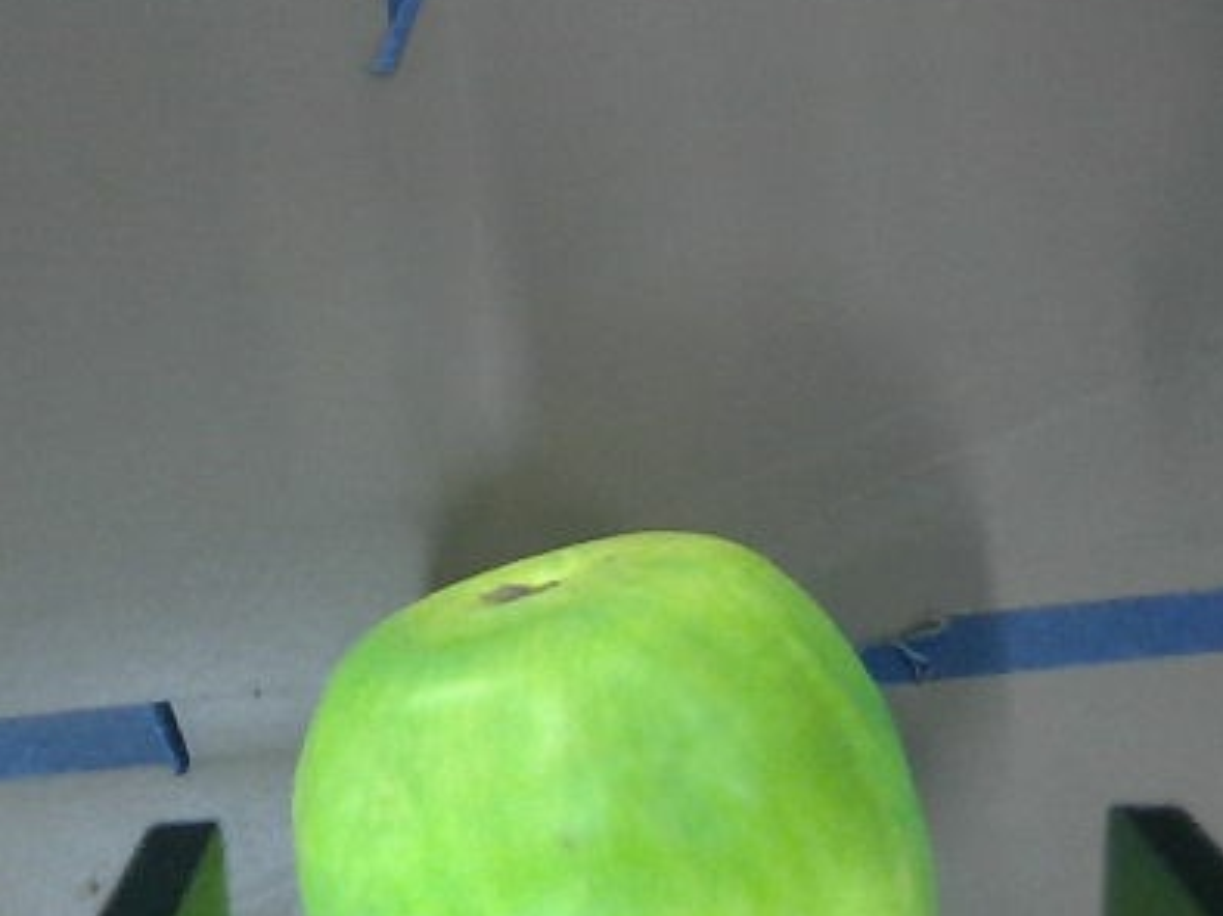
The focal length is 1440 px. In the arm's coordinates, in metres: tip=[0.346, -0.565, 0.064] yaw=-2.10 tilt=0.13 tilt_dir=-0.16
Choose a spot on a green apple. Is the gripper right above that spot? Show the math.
Green apple: at (609, 815)
Where the gripper would land: (653, 810)
Error right in the picture ≈ -0.005 m
Error up in the picture ≈ -0.001 m
Picture right, in the arm's axes = (cos(yaw), sin(yaw)) = (cos(-2.10), sin(-2.10)) = (-0.505, -0.863)
Picture up, in the arm's axes = (-sin(yaw), cos(yaw)) = (0.863, -0.505)
Move = error right × picture right + error up × picture up = -0.005 × (-0.505, -0.863) + (-0.001) × (0.863, -0.505) = (0.002, 0.005) m
Goal = tip + move = (0.346, -0.565) + (0.002, 0.005) = (0.348, -0.560) m
Length of the move = √(0.002² + 0.005²) = 0.005 m
Lined up (within 0.02 m)? 0.005 < 0.02, so yes
